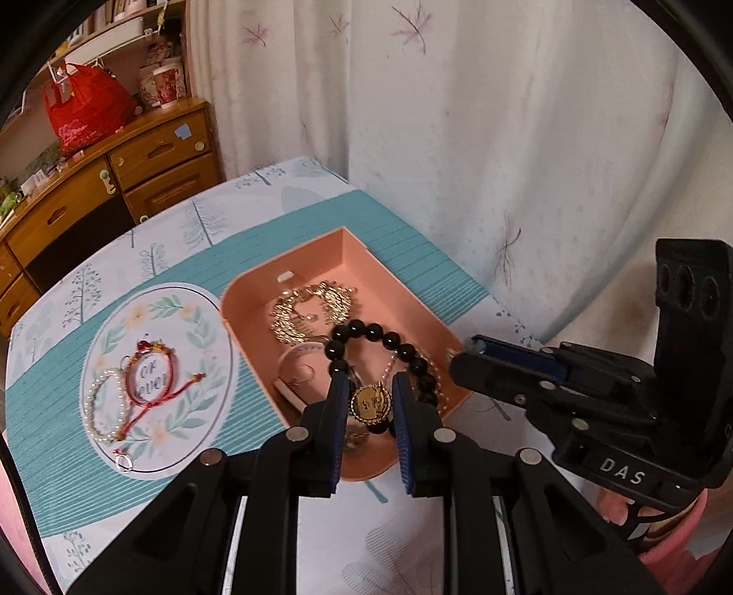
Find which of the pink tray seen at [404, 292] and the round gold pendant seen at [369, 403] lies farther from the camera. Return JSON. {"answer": "pink tray"}
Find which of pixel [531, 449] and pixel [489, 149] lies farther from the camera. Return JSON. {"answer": "pixel [489, 149]"}
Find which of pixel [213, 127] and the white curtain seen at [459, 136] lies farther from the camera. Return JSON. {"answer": "pixel [213, 127]"}
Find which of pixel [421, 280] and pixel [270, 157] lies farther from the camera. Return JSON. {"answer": "pixel [270, 157]"}
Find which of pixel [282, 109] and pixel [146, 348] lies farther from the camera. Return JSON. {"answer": "pixel [282, 109]"}
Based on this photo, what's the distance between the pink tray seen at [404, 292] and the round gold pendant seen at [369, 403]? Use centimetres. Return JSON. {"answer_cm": 11.4}
